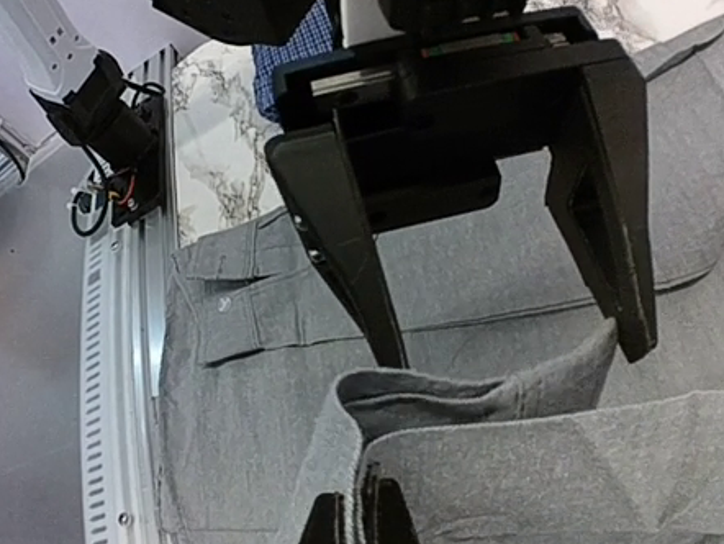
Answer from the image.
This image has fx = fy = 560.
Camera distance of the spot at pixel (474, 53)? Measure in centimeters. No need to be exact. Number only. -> 15
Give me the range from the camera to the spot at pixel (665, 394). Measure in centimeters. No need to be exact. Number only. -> 26
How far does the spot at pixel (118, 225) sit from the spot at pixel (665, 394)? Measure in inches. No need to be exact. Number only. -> 20
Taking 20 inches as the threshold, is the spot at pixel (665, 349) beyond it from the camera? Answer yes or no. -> No
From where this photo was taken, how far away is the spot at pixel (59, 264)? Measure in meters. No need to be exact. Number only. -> 0.56
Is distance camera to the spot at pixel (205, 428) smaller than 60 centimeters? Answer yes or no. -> Yes
